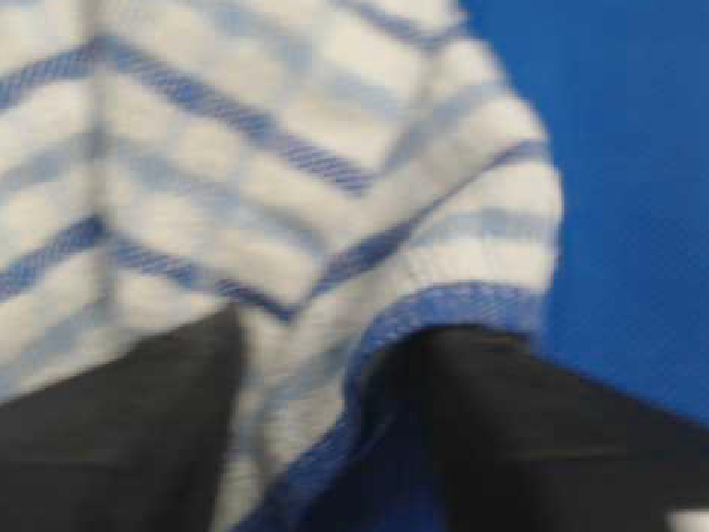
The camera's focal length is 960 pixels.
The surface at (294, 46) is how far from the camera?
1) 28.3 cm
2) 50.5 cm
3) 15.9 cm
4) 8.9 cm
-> 3)
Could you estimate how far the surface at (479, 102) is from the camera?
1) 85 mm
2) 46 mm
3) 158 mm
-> 3)
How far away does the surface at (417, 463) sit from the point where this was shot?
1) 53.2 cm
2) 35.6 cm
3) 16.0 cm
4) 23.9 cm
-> 3)
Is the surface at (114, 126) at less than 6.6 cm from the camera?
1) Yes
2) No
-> 2)
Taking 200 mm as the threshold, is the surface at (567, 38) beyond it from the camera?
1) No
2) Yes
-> 1)
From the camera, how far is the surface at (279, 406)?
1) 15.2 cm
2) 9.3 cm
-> 1)
